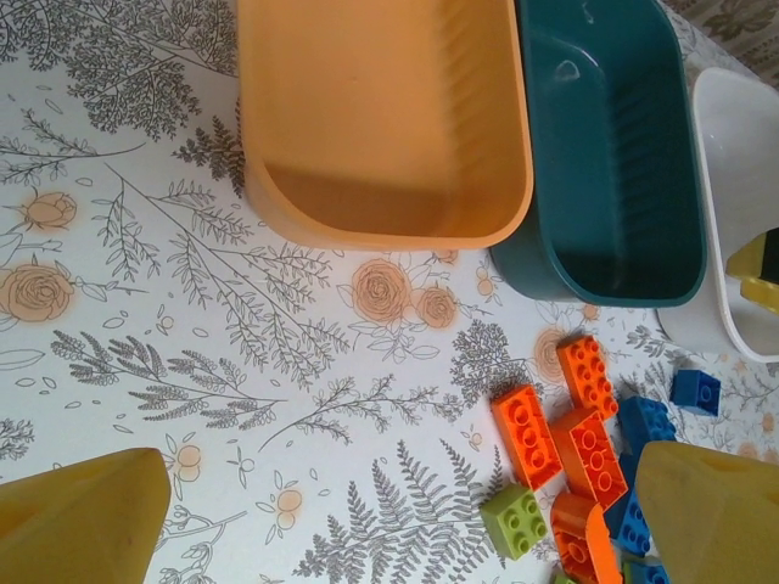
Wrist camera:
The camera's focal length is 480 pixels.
[request] If a robot used the blue lego at x=694, y=389's position as its estimate of where the lime green brick at x=513, y=517 is, which way would that estimate be off in the image, right or left?
A. right B. left
[reply] A
[request] Would the centre of the photo get closer to the dark teal bowl at x=610, y=236 if the dark teal bowl at x=610, y=236 were nudged slightly rightward?
A. no B. yes
[reply] A
[request] Turned upside down by a half turn, would the image show the dark teal bowl at x=610, y=236 in its left half?
A. yes B. no
[reply] A
[request] Would panning the wrist camera slightly left bring the lime green brick at x=513, y=517 nearer the image centre?
A. no B. yes
[reply] A
[request] Cropping in from just one edge, from which edge, bottom or top, would the lime green brick at x=513, y=517 survive longer than the blue lego at x=694, y=389?
A. bottom B. top
[reply] B
